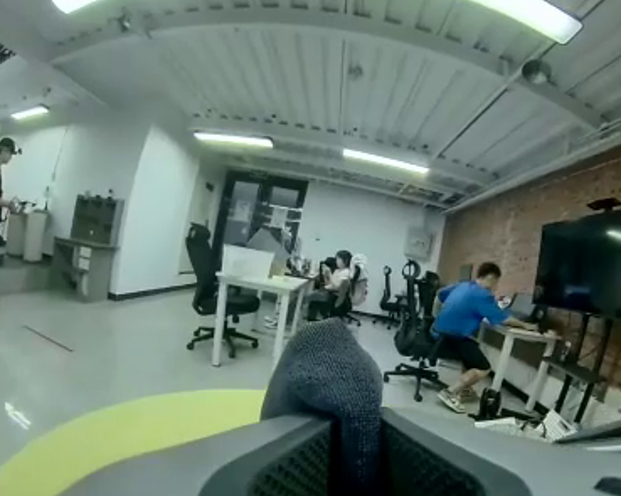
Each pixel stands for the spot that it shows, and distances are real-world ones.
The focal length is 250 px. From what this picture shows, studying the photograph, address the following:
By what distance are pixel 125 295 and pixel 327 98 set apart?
3.73m

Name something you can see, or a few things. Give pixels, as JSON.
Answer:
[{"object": "cloth", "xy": [325, 379]}]

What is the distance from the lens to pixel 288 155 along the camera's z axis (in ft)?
15.31

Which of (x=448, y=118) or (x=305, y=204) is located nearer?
(x=448, y=118)

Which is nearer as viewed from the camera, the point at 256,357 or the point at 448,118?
the point at 256,357

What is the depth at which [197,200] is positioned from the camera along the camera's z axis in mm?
4900

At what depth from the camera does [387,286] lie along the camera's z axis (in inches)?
189.83

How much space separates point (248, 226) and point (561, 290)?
5.24 meters

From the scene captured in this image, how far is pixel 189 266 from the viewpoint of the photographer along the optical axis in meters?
4.95

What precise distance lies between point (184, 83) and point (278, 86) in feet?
4.13

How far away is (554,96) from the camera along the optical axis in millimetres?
1503

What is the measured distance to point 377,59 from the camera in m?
2.16

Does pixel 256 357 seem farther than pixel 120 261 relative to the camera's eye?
No

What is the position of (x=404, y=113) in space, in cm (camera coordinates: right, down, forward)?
(110.7, -170.7, 290.5)

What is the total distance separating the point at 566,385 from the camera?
115.4 cm

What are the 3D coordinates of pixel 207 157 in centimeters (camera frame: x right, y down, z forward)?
(-202.1, -179.1, 493.4)

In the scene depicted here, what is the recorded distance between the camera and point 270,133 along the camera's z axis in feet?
12.81

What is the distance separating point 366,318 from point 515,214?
10.679 feet
